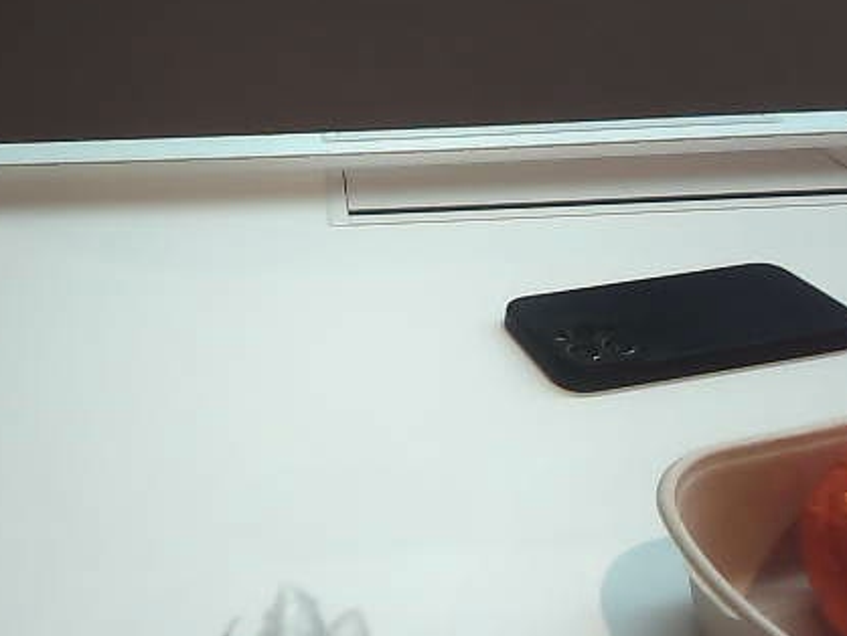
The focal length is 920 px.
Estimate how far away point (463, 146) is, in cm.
75.3
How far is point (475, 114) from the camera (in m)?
0.722
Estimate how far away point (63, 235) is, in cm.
61.5
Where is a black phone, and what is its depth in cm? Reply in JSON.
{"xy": [631, 333], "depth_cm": 45.3}
